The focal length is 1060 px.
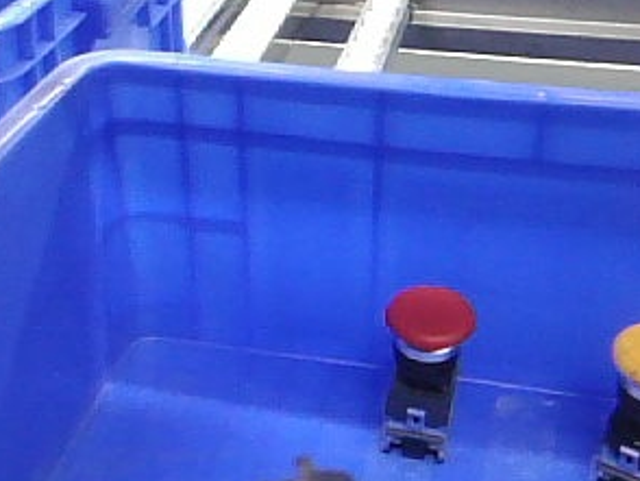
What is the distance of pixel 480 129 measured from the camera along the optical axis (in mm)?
448

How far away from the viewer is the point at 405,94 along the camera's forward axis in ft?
1.467

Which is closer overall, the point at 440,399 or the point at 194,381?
the point at 440,399

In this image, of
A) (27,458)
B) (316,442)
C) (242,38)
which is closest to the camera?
(27,458)

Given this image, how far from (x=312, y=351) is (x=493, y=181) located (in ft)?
0.436

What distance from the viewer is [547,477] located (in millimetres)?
470

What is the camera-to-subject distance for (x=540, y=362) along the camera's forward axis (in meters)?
0.505

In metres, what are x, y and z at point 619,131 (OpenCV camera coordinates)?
(0.120, -0.044, 0.435)

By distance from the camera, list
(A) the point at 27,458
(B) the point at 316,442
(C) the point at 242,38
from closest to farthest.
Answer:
(A) the point at 27,458 < (B) the point at 316,442 < (C) the point at 242,38

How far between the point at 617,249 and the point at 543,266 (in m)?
0.032

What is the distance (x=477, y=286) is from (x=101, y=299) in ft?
0.583

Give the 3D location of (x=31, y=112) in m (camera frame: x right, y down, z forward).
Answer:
(-0.116, -0.052, 0.429)

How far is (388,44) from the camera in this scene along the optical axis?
1.017 meters

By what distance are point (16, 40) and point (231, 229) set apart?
5.63 inches

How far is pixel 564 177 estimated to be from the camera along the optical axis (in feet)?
1.482

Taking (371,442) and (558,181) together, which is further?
(371,442)

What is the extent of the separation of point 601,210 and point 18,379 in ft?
0.828

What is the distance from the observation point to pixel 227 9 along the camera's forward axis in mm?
1103

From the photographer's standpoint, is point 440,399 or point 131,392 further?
point 131,392

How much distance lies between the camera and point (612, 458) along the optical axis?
45.0 centimetres

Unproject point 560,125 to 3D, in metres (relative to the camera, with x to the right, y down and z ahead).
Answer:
(0.098, -0.047, 0.440)

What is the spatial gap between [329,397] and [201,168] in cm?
12.6

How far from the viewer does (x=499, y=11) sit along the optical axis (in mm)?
1165
